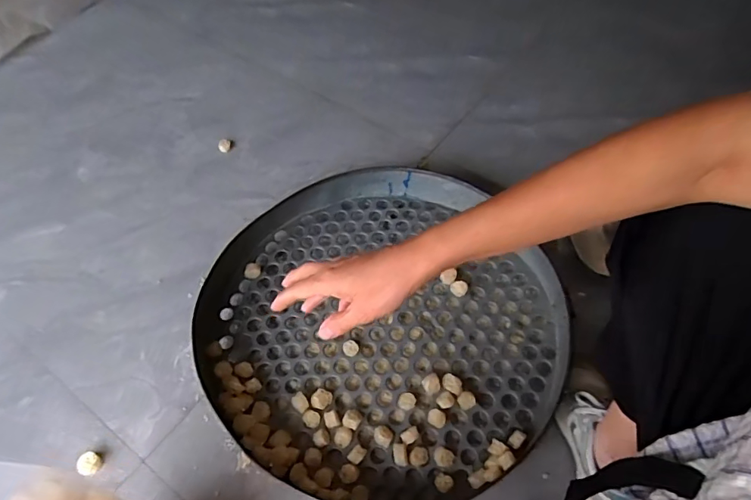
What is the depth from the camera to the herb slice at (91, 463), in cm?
72.6
